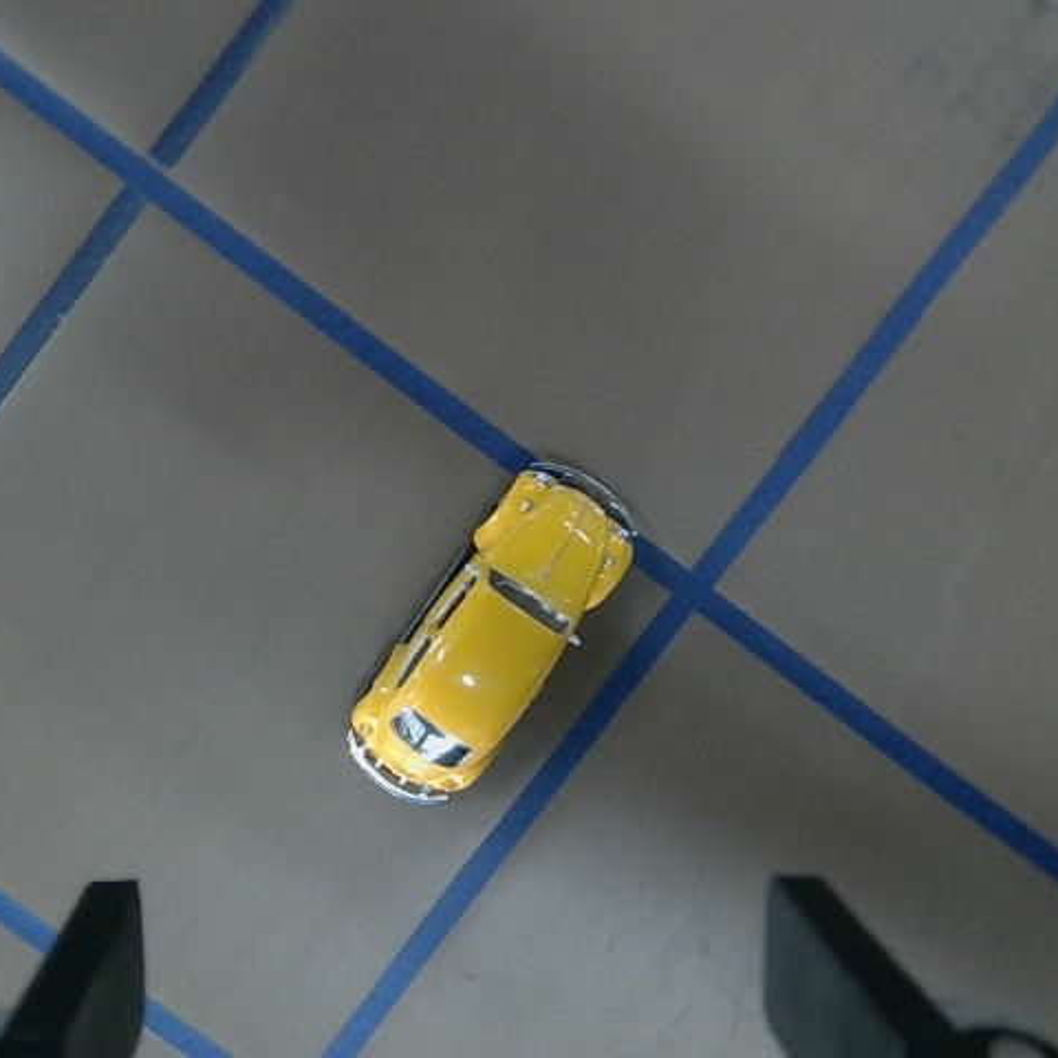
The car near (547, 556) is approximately 4.7 centimeters in width.
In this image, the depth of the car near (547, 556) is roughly 33.2 centimeters.
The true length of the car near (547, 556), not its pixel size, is 13.3 centimeters.
